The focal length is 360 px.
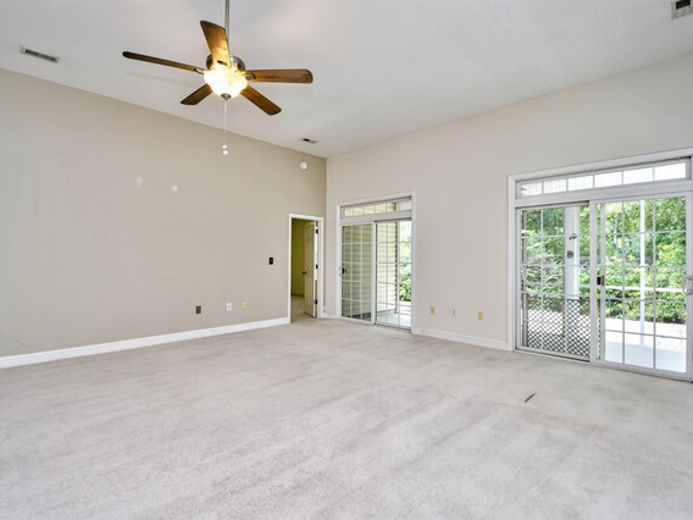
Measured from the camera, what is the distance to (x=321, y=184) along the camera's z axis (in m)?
7.24

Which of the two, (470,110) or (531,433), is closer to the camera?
(531,433)

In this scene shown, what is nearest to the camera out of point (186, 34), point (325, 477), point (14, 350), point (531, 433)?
point (325, 477)

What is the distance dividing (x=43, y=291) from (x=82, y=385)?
1502mm

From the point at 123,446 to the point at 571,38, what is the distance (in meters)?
4.94

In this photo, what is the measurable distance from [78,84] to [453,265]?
5.37 meters

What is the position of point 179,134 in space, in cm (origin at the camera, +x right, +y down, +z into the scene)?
(-245, -183, 519)

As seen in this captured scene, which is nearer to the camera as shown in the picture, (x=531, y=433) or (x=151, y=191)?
(x=531, y=433)

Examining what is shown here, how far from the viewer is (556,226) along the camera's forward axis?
453cm

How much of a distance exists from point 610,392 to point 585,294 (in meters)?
1.31

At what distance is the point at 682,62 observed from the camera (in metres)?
3.65

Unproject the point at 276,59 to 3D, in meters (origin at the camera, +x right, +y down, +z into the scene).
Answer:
(-0.72, -2.06, 3.66)

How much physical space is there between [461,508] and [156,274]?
4668 millimetres

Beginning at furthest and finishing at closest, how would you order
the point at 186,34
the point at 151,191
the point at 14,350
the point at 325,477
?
the point at 151,191, the point at 14,350, the point at 186,34, the point at 325,477

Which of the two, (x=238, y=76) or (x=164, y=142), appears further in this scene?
(x=164, y=142)

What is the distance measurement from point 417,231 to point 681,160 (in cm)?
311

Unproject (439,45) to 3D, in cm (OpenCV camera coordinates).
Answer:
(89, -205, 345)

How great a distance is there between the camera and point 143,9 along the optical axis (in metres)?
2.90

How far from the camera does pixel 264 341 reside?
5.17 meters

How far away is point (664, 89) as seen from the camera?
375cm

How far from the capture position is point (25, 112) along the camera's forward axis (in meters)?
3.97

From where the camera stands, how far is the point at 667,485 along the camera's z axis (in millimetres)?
1997

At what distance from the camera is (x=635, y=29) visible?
10.7 ft
